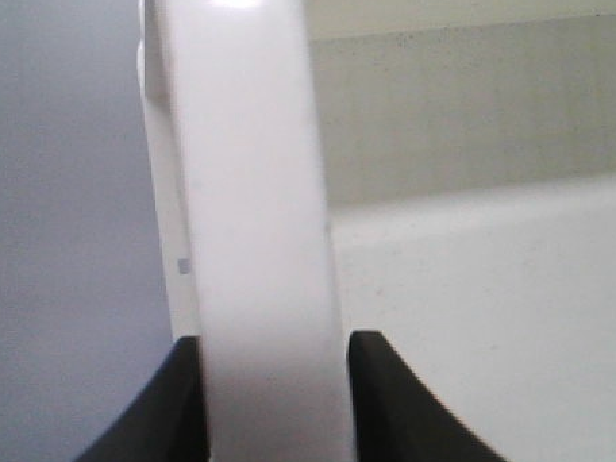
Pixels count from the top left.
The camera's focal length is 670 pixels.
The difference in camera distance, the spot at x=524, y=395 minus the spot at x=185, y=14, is 0.222 m.
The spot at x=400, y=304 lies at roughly 0.304 m from the camera.
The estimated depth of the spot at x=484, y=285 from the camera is 0.311 m.
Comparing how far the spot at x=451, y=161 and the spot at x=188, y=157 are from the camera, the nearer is the spot at x=188, y=157.
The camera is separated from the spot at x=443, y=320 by 0.306 m.
